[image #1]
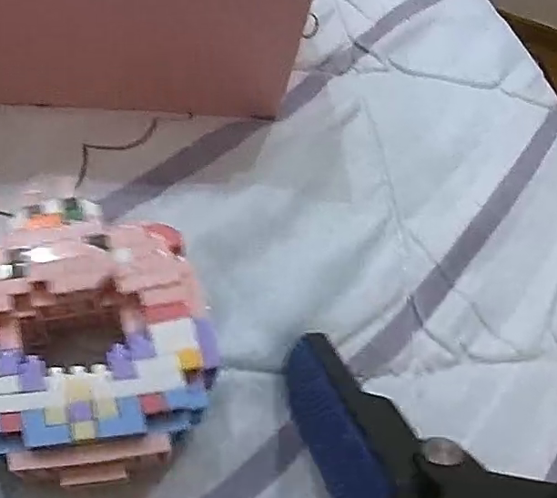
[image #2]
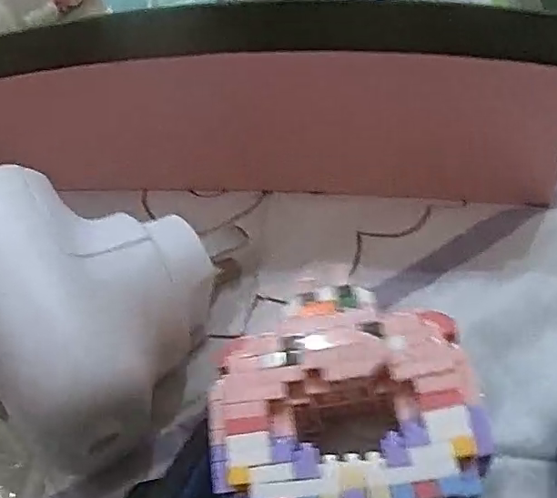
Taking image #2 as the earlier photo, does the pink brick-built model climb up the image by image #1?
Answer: yes
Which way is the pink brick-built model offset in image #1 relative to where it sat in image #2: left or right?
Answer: left
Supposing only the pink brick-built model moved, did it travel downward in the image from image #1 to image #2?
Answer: yes
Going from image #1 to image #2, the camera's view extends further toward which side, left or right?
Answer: left
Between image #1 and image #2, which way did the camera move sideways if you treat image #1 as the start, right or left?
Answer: left
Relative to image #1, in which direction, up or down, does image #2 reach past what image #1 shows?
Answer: up
